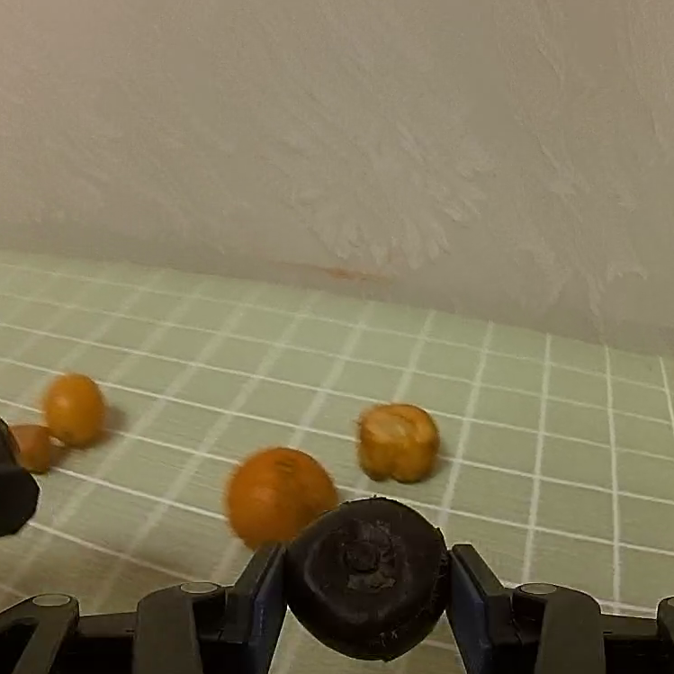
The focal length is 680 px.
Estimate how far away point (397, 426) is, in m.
0.295
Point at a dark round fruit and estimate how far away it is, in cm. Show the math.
Pixel: (365, 573)
Opposite edges: (312, 635), (426, 521)
Size in the image = sqrt((426 - 312)^2 + (635 - 521)^2) = 161 px
Real size: about 3.4 cm
Distance = focal length * real size / size in the image = 680 * 3.4 / 161 = 14.4 cm
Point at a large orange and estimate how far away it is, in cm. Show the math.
Pixel: (280, 489)
Opposite edges: (231, 527), (317, 461)
Size in the image = sqrt((317 - 231)^2 + (527 - 461)^2) = 108 px
Real size: about 4.1 cm
Distance = focal length * real size / size in the image = 680 * 4.1 / 108 = 25.8 cm
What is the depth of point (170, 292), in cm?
43.9
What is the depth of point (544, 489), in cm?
30.2
